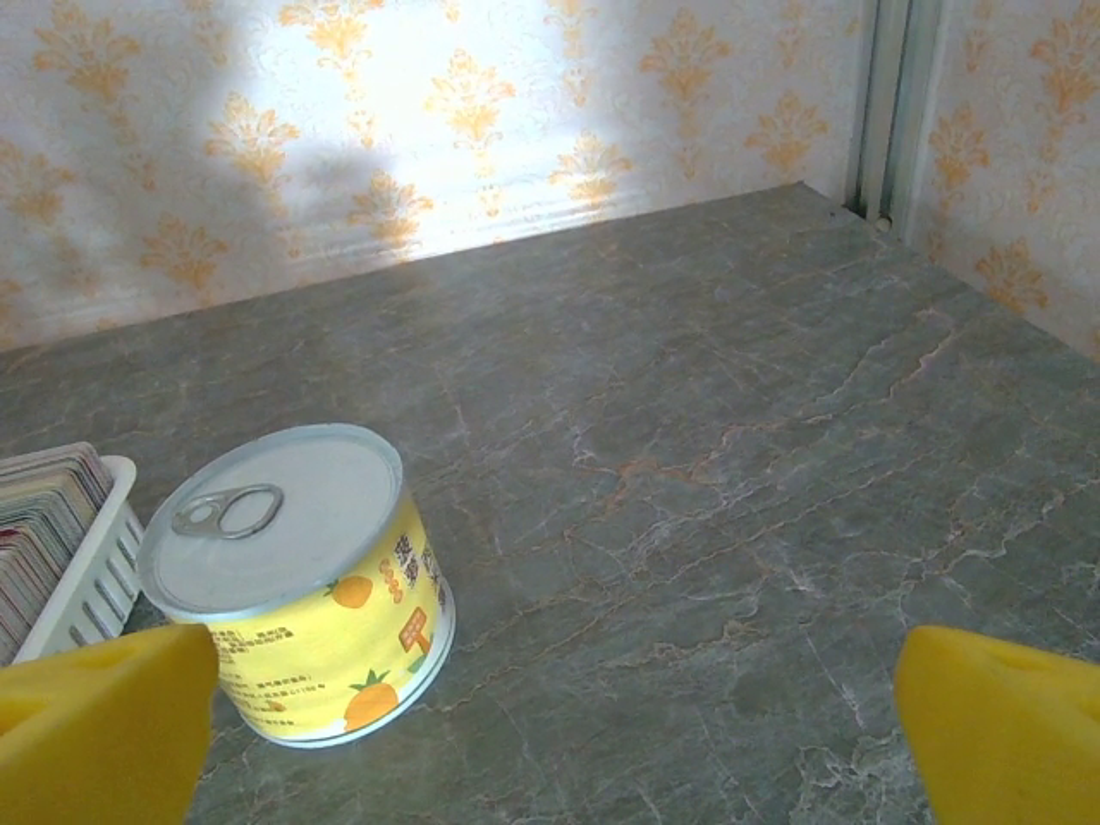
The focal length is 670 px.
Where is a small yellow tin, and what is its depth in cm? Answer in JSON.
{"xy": [293, 549], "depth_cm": 17.3}
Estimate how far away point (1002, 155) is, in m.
0.39
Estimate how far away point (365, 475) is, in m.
0.19
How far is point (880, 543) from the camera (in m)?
0.23
